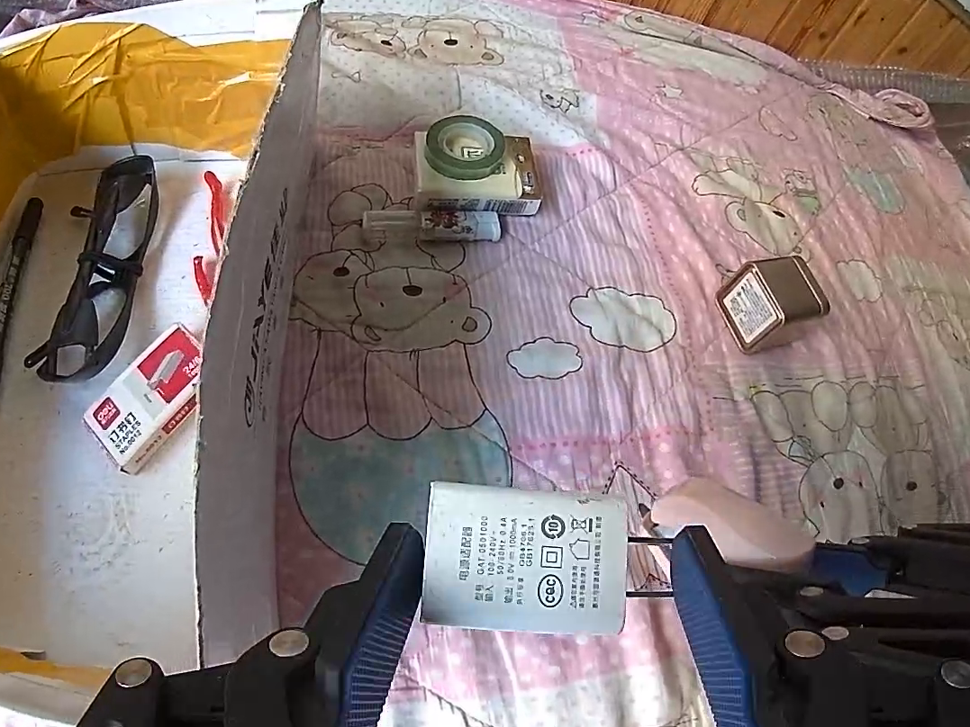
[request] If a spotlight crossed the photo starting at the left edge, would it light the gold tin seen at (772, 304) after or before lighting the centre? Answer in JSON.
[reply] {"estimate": "after"}
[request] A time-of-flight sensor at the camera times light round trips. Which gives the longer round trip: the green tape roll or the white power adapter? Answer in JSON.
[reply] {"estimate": "the green tape roll"}
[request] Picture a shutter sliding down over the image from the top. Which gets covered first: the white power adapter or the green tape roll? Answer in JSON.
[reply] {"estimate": "the green tape roll"}
